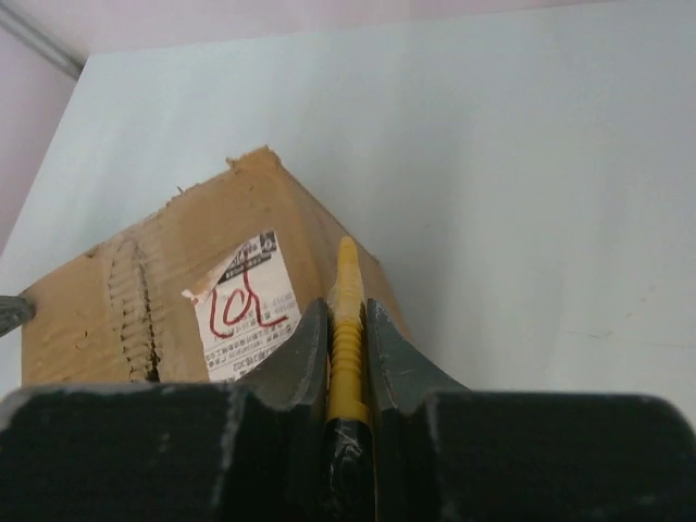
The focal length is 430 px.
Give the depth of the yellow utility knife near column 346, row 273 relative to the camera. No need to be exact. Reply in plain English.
The yellow utility knife near column 346, row 273 appears at a camera distance of 15 centimetres.

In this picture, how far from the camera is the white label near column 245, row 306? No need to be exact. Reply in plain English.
The estimated depth of the white label near column 245, row 306 from the camera is 20 centimetres.

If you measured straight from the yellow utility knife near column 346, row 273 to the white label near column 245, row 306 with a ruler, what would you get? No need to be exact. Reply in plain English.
From the yellow utility knife near column 346, row 273 to the white label near column 245, row 306 it is 7 centimetres.

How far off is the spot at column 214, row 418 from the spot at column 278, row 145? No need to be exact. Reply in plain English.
A string stretched from the spot at column 278, row 145 to the spot at column 214, row 418 would measure 46 centimetres.

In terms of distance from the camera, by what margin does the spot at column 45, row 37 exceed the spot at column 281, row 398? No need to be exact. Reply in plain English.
Behind the spot at column 281, row 398, at a greater camera distance, sits the spot at column 45, row 37, by 56 centimetres.

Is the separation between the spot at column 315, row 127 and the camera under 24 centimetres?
No.

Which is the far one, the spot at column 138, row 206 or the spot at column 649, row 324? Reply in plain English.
Of the spot at column 138, row 206 and the spot at column 649, row 324, the more remote from the camera is the spot at column 138, row 206.

